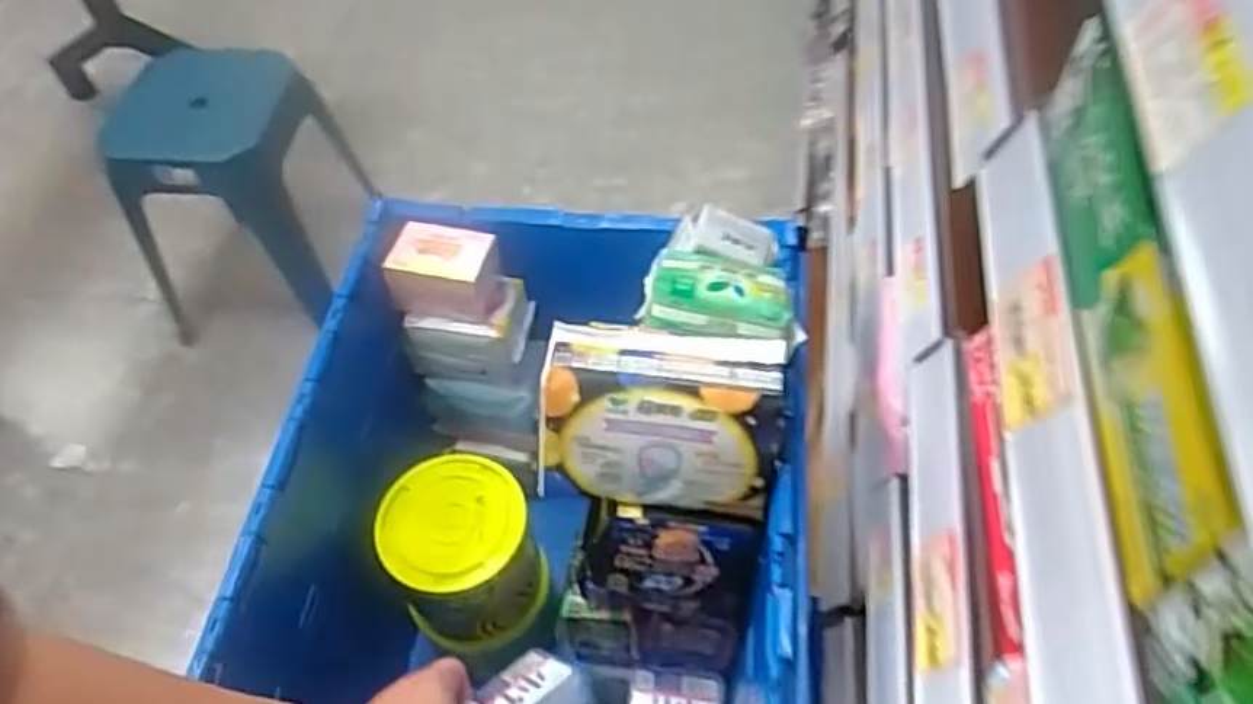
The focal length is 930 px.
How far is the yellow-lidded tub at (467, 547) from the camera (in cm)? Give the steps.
Endpoints: (457, 451), (457, 642)
Actual span ≈ 18.3 cm
Span in the image = 642 - 451 = 191 px
Distance = focal length * actual span / span in the image = 930 * 18.3 / 191 = 89.1 cm
